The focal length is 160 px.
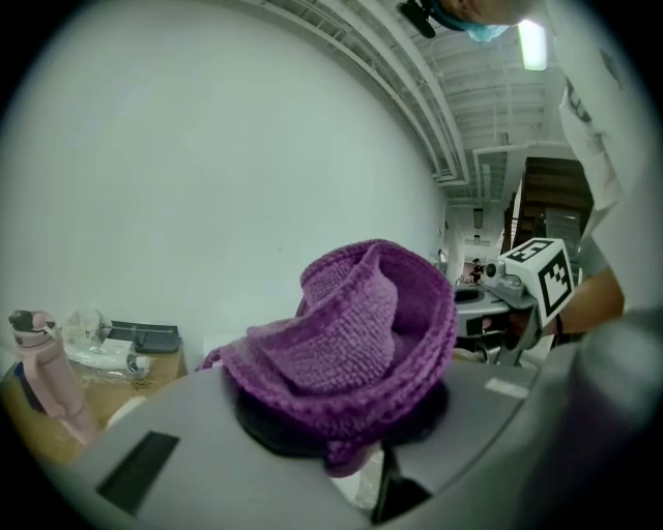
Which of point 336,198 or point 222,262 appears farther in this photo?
point 336,198

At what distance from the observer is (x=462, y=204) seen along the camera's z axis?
8.817 feet

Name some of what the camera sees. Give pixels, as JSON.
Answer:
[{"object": "cloth", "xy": [352, 332]}]

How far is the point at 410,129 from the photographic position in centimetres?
142.2

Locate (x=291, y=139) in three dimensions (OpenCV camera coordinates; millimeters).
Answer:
(-205, -622, 641)

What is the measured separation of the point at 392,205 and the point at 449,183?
175.1cm

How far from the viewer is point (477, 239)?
158.71 inches

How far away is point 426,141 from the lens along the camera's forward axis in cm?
135.2

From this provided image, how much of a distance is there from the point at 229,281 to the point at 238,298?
87 mm

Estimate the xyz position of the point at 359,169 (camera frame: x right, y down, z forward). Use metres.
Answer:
(0.186, -0.654, 0.970)

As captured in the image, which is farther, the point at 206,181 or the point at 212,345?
the point at 206,181

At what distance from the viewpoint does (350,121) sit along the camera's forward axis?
33.74 inches

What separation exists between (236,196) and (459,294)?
2.443ft

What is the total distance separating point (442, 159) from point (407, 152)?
3.009ft

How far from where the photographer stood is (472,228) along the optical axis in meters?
3.689

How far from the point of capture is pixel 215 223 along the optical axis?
51.1cm

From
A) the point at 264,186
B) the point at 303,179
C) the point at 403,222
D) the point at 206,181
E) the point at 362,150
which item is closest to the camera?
the point at 206,181

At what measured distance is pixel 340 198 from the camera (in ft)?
2.921
